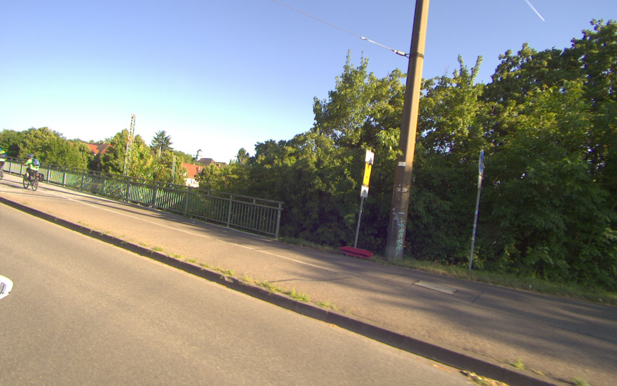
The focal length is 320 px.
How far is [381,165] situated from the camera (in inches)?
397

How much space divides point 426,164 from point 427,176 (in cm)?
49

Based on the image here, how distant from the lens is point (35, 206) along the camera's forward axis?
10.5 metres

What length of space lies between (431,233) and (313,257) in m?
4.14

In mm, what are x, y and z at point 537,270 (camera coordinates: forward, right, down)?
(9684, 6951, 2029)

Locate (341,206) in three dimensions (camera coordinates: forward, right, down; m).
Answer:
(9.64, 0.94, 0.13)

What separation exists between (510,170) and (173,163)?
254 ft

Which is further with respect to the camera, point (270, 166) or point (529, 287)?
point (270, 166)

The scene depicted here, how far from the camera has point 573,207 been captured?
8.84 meters

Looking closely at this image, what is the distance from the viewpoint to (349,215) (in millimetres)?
9497

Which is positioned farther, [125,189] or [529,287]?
[125,189]

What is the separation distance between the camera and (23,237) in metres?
6.62

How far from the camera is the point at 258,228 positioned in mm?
11351

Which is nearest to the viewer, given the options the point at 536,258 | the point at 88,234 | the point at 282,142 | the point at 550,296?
the point at 550,296

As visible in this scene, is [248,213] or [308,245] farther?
[248,213]

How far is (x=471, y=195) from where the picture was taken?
10.3 m

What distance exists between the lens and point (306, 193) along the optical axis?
10.4 metres

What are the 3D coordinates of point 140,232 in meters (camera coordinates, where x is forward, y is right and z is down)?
(8.41, -4.49, 0.78)

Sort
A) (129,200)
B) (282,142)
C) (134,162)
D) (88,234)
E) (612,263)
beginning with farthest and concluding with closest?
(134,162)
(129,200)
(282,142)
(612,263)
(88,234)

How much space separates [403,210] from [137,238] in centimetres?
697

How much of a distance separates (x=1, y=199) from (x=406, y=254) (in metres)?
14.1

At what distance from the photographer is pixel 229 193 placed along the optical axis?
11613 mm

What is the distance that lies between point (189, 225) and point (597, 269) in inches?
488
